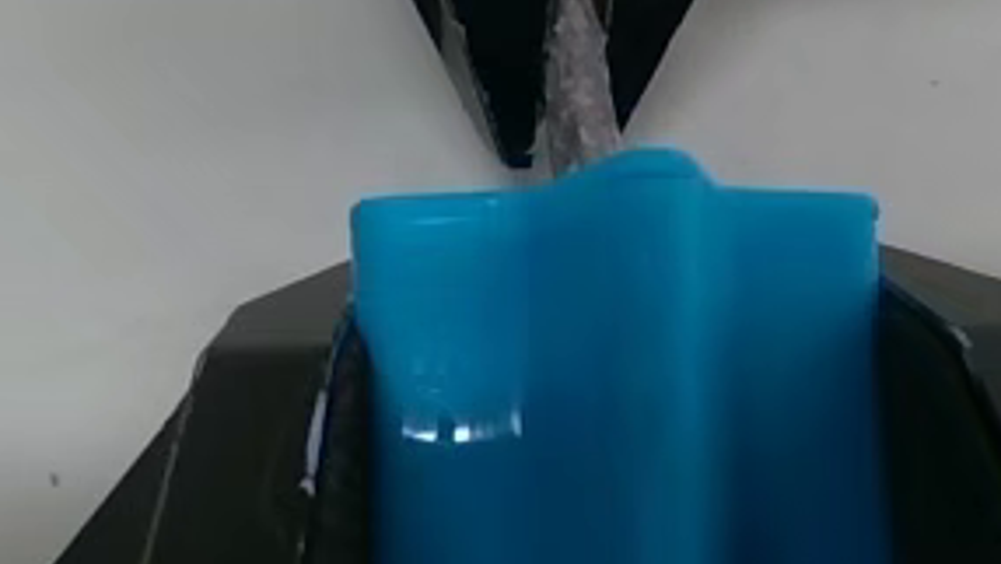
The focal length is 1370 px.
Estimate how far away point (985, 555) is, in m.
0.07
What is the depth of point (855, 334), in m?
0.08
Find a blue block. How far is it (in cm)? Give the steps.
Pixel: (624, 425)
Endpoints: (379, 444), (875, 414)
Apparent size = √((875 − 379)² + (444 − 414)²) = 497 px
Physical size ≈ 2.9 cm
Depth = focal length × physical size / apparent size = 1370 × 2.9 / 497 = 8.0 cm
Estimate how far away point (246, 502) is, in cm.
6.6
